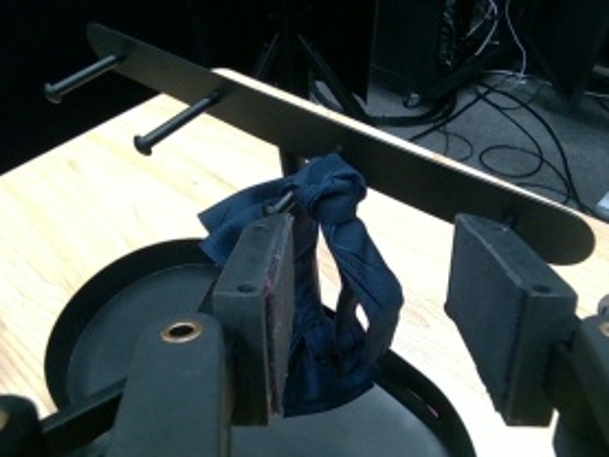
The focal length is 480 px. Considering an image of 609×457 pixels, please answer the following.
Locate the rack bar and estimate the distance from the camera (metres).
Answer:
(396,165), 0.167 metres

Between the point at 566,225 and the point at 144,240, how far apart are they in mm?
355

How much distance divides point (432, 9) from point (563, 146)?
609 mm

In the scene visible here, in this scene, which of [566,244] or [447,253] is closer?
[566,244]

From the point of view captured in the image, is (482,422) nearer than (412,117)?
Yes

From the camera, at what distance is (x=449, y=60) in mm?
1655

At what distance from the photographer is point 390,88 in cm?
180.5

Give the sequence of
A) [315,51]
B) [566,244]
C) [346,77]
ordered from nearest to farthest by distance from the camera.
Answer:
[566,244] < [315,51] < [346,77]

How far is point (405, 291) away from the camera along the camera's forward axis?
0.355 metres

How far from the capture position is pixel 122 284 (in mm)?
374

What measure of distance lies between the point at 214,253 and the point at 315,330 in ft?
0.186

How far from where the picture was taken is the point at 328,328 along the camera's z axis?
0.714 ft

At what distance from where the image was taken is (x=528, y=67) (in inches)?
69.05

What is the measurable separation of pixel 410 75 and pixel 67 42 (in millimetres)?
1046

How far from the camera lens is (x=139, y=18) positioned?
41.47 inches

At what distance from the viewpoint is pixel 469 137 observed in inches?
62.09

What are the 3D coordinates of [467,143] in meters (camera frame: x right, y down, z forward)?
(0.539, -0.279, 1.553)

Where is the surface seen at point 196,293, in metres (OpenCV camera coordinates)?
(-0.082, 0.050, 0.370)

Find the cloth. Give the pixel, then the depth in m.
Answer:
(368, 262), 0.155 m
